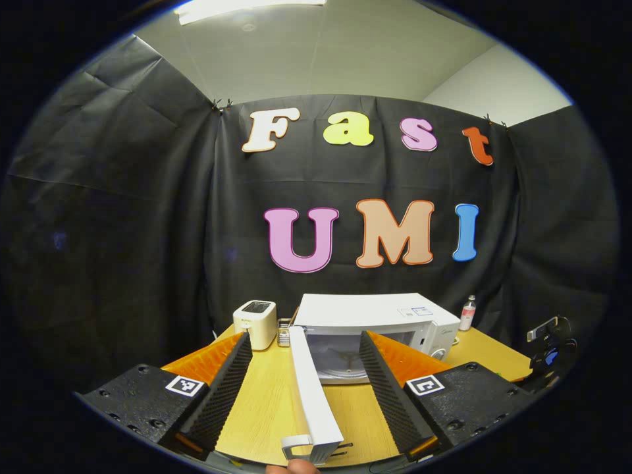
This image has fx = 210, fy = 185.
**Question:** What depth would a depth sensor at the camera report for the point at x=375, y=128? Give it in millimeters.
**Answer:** 893 millimetres

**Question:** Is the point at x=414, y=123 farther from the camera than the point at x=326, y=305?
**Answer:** Yes

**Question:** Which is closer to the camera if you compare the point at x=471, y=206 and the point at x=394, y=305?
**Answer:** The point at x=394, y=305

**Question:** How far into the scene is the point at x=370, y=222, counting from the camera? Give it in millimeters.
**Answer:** 851 millimetres

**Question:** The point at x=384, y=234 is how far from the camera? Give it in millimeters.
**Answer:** 849 millimetres

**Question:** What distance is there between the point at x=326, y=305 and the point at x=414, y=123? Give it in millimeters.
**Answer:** 1077 millimetres

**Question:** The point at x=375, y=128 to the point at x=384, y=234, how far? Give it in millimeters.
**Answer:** 602 millimetres

